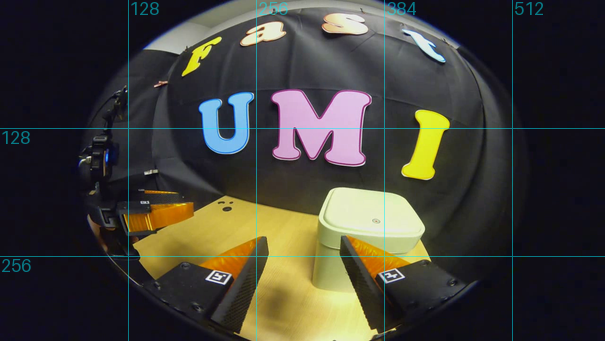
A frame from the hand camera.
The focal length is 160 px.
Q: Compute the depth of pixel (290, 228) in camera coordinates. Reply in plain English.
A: Roughly 0.620 meters.
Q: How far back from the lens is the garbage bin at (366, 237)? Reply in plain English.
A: About 0.202 meters.
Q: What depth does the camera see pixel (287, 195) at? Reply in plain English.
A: Roughly 0.694 meters.
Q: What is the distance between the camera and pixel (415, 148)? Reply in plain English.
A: Roughly 0.421 meters.
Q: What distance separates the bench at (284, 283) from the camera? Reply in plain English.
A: That's 0.327 meters.
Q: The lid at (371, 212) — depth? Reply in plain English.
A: Its depth is about 0.258 meters.
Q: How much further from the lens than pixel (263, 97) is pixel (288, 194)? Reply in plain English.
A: 0.204 meters.
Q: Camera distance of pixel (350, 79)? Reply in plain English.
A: Estimated at 0.391 meters.
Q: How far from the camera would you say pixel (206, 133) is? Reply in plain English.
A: Pixel (206, 133) sits about 0.571 meters away.
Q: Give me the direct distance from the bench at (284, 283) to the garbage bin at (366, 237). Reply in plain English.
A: 0.312 meters or so.
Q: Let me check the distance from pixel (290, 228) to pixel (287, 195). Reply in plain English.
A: Estimated: 0.169 meters.
